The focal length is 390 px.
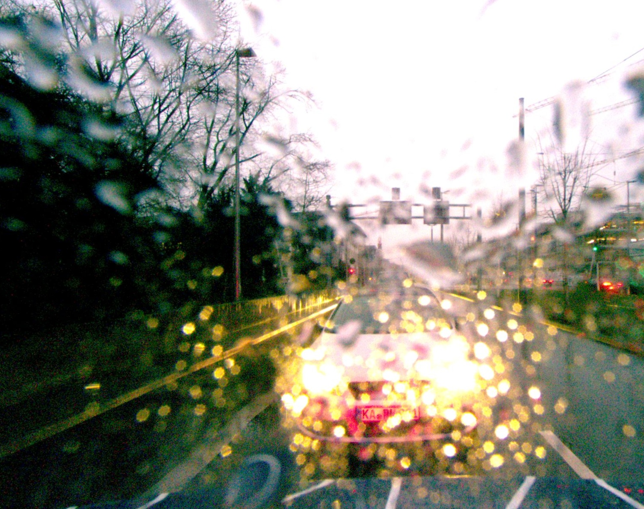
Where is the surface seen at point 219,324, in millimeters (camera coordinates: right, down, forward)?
(-2430, 1784, 10521)

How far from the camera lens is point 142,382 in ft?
22.3

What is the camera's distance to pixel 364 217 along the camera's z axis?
28878mm

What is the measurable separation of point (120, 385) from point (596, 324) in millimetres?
11307

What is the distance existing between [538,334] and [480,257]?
60.4ft

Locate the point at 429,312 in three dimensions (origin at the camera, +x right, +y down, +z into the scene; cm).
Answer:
(152, 80, 517)

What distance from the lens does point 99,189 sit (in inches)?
430

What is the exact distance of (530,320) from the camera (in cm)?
1205

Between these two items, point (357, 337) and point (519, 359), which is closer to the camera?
point (357, 337)

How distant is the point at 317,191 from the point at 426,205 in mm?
8981

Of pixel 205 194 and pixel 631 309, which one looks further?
pixel 205 194

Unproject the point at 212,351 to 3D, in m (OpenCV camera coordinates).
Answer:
(-2.35, 2.21, 9.45)

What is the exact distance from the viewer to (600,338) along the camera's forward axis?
25.4 ft

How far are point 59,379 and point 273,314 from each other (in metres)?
8.68

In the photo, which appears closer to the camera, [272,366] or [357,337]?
[357,337]

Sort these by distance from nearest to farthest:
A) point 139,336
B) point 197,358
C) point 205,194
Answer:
point 139,336, point 197,358, point 205,194

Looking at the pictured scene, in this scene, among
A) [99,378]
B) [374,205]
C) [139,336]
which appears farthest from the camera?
[374,205]

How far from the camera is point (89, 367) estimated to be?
6512mm

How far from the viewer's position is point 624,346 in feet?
22.1

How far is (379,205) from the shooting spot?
28.7 meters

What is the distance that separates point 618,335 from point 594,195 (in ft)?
20.4

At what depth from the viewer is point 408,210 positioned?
2860 centimetres

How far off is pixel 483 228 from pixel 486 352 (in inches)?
844
